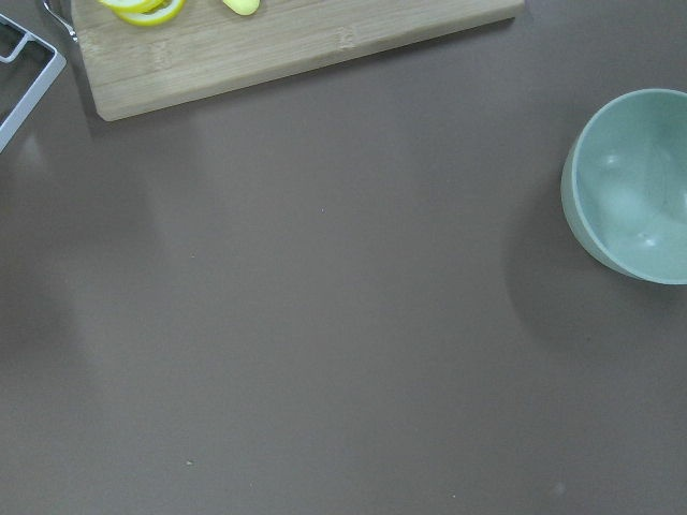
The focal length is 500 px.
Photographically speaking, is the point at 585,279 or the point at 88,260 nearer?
the point at 88,260

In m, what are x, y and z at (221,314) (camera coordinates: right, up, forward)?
(-0.087, -0.039, 0.354)

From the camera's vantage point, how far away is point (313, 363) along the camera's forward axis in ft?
1.166

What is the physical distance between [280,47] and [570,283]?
0.908 ft

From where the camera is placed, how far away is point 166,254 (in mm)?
356

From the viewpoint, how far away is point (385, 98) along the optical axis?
1.249 feet

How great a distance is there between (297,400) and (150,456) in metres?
0.106

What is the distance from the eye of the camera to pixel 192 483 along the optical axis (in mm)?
340

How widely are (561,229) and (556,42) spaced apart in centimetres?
15.1

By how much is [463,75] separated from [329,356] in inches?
9.38

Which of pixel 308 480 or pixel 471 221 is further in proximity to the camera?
pixel 471 221

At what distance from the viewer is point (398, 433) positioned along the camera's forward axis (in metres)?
0.354

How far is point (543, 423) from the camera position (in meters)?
0.363

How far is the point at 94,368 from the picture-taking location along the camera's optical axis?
0.344 m

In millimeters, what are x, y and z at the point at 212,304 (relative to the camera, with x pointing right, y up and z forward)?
(-94, -31, 354)

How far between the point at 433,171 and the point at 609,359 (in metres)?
0.193

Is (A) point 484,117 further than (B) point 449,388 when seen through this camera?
Yes

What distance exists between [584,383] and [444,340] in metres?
0.109

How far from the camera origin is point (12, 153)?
355 mm

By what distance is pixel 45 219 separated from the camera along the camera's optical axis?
352 mm

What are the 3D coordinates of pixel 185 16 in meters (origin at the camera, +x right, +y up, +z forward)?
(-0.114, 0.176, 0.359)
